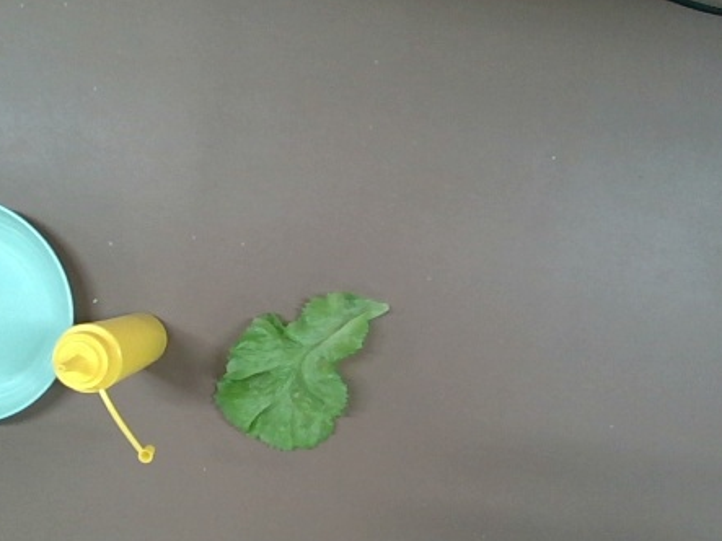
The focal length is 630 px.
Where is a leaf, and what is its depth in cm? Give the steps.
Pixel: (281, 391)
Endpoints: (262, 440), (324, 295)
Size in the image = sqrt((324 - 262)**2 + (440 - 295)**2) = 158 px
True size ~ 14.1 cm
Depth = focal length * true size / size in the image = 630 * 14.1 / 158 = 56.2 cm
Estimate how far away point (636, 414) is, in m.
0.565
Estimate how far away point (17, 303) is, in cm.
55.7
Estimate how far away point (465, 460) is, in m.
0.575
